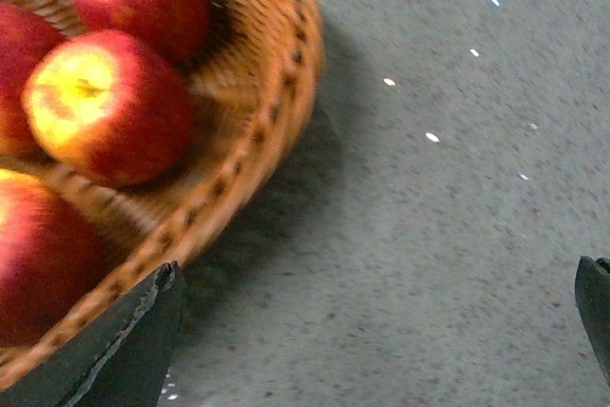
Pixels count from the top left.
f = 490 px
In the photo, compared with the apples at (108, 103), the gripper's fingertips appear lower.
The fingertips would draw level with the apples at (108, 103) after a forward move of 12.1 cm.
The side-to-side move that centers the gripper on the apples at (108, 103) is 10.4 cm to the left.
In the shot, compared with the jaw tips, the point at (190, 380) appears lower.
